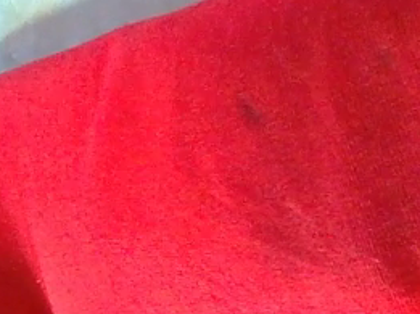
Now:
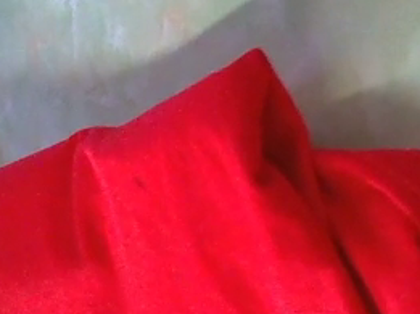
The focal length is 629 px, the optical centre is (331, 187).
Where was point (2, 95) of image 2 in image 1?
out of view
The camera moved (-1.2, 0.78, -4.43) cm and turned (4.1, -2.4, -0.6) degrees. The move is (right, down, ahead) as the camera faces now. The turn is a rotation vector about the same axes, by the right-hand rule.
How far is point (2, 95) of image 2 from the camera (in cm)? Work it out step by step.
In image 1: out of view, so can't triangulate
Depth ≈ 33.5 cm
